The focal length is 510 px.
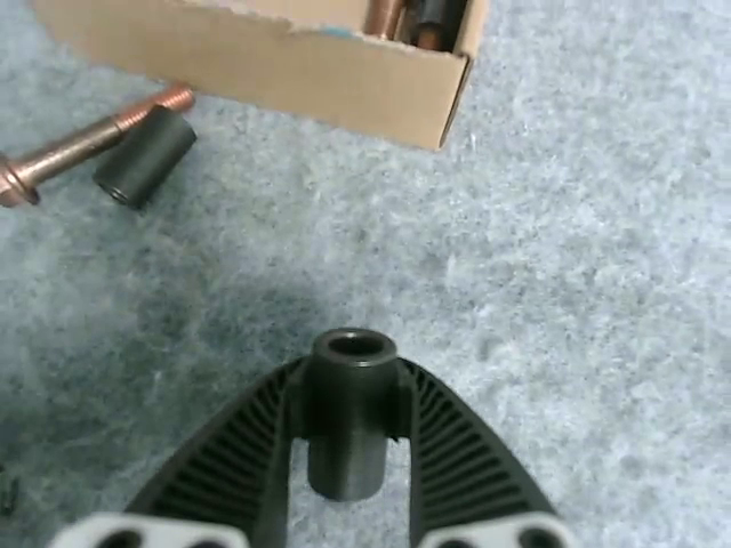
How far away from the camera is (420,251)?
0.600ft

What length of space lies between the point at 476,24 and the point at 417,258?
2.98 inches

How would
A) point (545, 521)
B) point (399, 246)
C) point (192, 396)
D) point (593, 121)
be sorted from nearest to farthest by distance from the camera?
point (545, 521) → point (192, 396) → point (399, 246) → point (593, 121)

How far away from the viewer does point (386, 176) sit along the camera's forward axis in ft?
0.631

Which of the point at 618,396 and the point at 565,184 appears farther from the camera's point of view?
the point at 565,184

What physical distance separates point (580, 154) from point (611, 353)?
0.078 m

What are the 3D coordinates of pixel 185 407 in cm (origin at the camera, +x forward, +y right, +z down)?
(16.0, -6.0, 4.1)

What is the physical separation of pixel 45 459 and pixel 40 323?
0.139 ft

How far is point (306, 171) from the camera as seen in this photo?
191 millimetres

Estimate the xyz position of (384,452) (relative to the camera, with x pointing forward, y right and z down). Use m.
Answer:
(0.121, 0.001, 0.042)

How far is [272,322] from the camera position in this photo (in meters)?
0.171

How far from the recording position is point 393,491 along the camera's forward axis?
155 mm

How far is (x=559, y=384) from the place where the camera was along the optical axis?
6.68 inches

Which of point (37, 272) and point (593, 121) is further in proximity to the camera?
point (593, 121)

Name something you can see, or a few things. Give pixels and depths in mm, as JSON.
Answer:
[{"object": "held sleeve", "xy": [347, 445], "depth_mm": 114}]

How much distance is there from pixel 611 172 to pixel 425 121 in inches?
3.02

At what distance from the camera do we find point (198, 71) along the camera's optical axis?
0.186 meters

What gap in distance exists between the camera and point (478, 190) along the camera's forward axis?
19.3 centimetres
